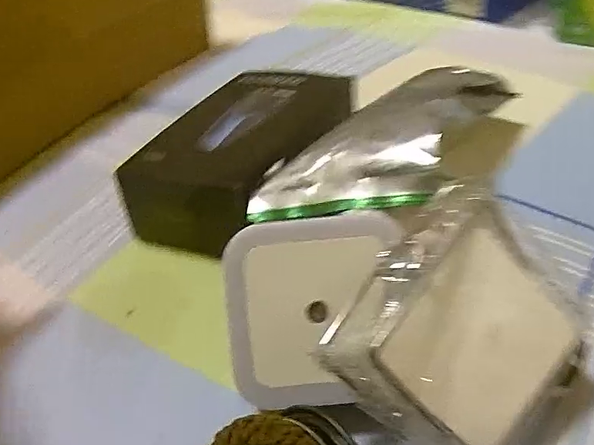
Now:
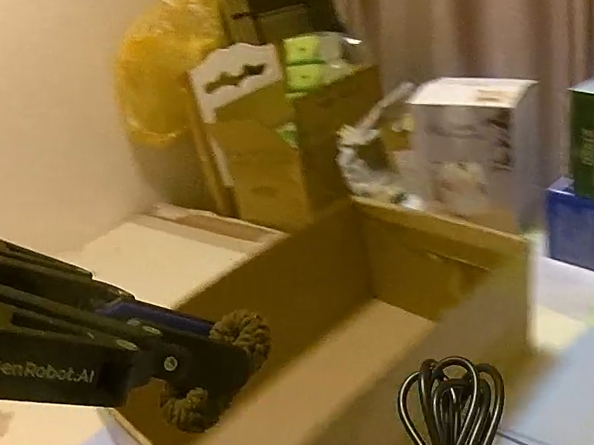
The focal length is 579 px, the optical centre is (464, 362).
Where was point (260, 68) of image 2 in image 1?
out of view
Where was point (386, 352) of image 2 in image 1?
hidden
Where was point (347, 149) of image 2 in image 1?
out of view
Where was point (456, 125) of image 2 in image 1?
out of view
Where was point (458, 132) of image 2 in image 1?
out of view
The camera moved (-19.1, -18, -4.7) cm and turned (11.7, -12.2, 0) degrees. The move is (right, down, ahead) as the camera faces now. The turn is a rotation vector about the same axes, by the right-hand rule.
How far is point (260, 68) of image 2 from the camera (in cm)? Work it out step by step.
Match in image 1: out of view, so can't triangulate
Depth by eye ≈ 148.6 cm
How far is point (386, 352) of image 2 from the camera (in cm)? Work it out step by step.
Match in image 1: hidden, so can't triangulate
Depth by eye ≈ 57.9 cm
